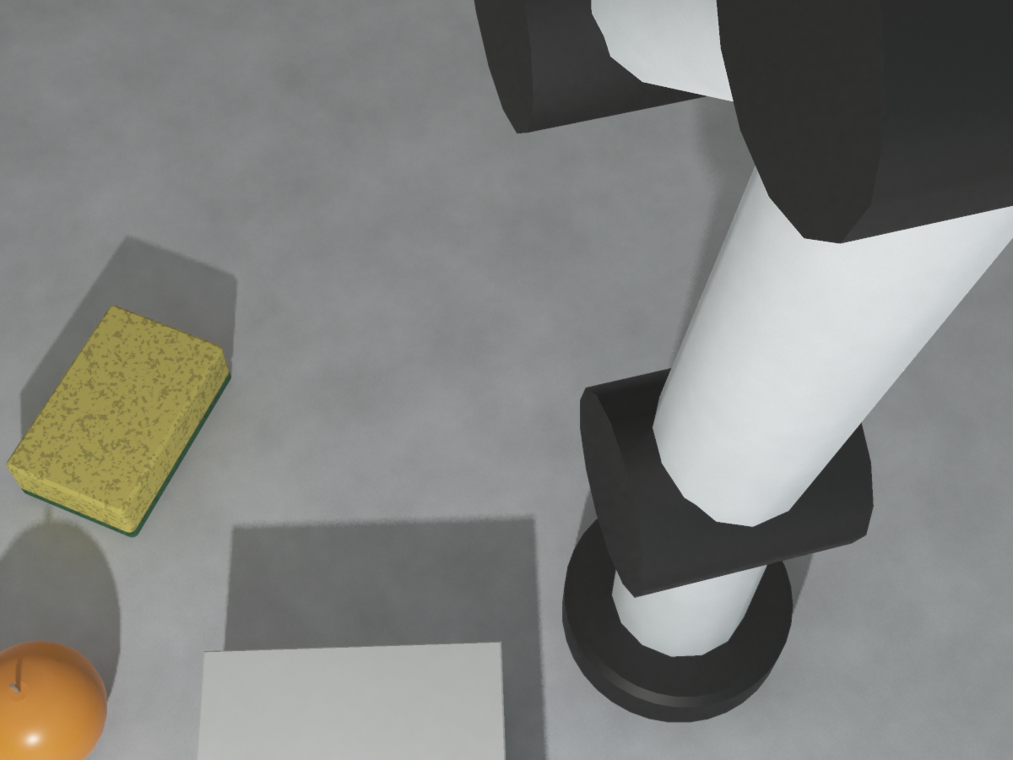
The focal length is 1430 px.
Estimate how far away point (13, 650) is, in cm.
69.3
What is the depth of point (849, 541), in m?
0.597
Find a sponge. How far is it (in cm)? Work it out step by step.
Position in the image: (121, 420)
Opposite edges: (65, 509), (173, 328)
Span in pixels = sqrt((173 - 65)**2 + (509 - 328)**2) = 211 px
True span ~ 11.6 cm
Depth = focal length * true span / span in pixels = 1430 * 11.6 / 211 = 78.6 cm
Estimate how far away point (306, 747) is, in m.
0.671
